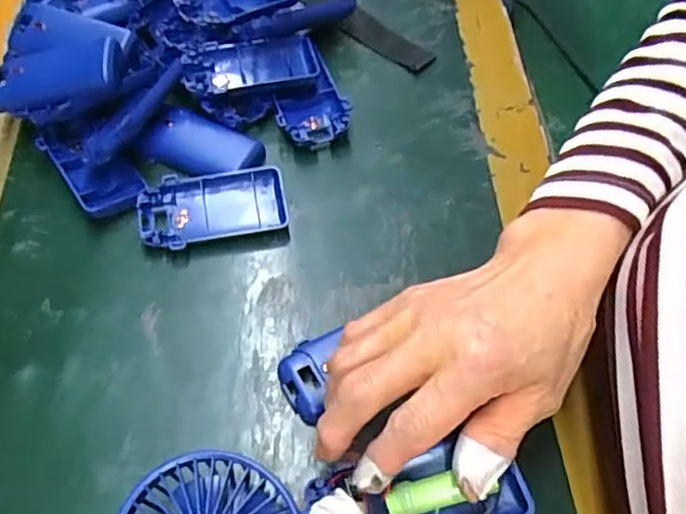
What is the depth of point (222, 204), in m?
0.377
